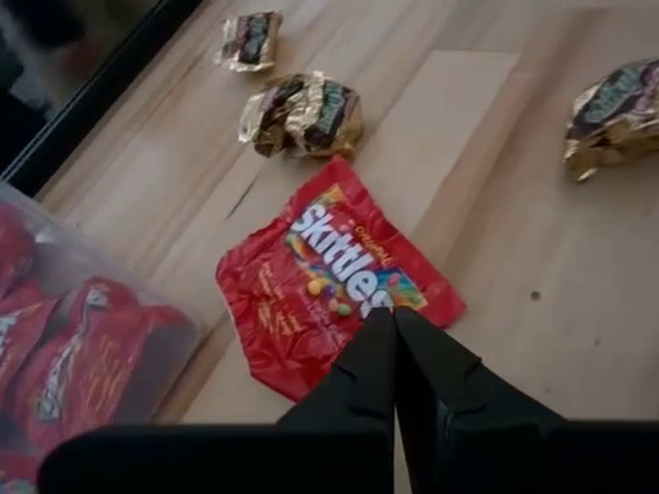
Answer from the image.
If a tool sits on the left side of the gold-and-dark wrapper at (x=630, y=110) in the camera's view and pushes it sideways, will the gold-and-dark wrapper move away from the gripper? yes
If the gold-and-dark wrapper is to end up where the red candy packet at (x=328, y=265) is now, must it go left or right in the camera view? left
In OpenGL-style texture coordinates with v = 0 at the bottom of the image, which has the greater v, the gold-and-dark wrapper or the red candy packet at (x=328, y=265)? the gold-and-dark wrapper
